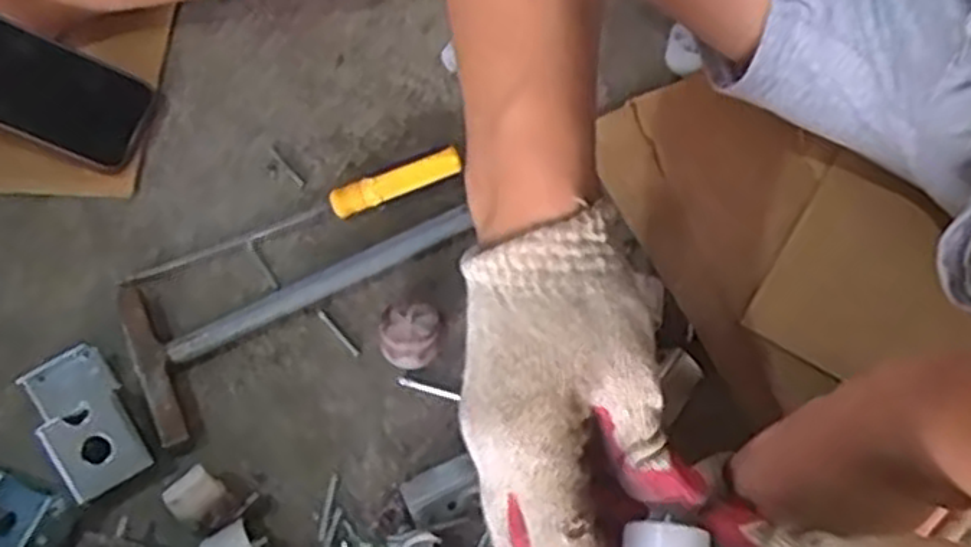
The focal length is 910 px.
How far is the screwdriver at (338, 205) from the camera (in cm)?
57.6
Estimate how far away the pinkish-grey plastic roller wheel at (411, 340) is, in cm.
53.8
